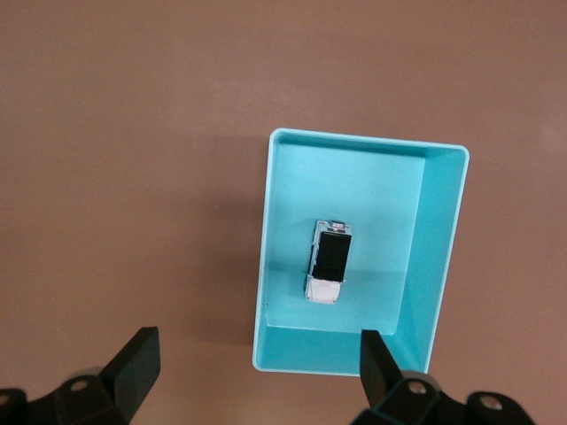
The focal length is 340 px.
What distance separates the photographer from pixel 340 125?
0.50 m

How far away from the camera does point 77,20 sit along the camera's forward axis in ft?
1.52

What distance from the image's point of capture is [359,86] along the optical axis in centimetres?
48.6

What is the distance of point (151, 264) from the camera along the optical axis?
1.751ft

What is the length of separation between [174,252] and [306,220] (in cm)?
21.0

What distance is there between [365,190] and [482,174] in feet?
0.59

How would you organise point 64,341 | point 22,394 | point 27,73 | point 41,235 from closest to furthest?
point 22,394, point 27,73, point 41,235, point 64,341

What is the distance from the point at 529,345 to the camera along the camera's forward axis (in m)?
0.57

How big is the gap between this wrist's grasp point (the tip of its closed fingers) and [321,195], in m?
0.37

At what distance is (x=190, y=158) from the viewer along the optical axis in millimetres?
503

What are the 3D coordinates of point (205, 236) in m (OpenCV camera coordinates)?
(-0.124, 0.035, 0.527)

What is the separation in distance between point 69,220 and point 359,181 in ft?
1.45

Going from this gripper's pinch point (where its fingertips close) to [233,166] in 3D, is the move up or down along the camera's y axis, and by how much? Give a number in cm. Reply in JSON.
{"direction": "up", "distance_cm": 13.0}

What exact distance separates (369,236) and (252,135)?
0.23 meters

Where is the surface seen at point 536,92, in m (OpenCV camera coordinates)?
(0.364, -0.176, 0.492)

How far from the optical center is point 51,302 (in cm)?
54.3

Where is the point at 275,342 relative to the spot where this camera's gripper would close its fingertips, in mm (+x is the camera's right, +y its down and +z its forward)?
(-4, 135, 356)

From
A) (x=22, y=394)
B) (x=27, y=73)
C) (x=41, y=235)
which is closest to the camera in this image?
(x=22, y=394)

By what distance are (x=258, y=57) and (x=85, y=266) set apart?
412 millimetres

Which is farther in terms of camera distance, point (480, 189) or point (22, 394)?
point (480, 189)

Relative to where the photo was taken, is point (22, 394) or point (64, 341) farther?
point (64, 341)

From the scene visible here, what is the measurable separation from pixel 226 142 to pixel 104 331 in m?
0.37

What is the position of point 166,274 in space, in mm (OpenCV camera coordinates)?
(-188, 96, 538)

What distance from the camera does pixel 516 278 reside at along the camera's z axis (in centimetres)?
54.9

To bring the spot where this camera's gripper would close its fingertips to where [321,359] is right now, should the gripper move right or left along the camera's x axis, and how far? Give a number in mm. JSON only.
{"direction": "right", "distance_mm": 62}

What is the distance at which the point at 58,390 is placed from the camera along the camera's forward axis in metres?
0.10
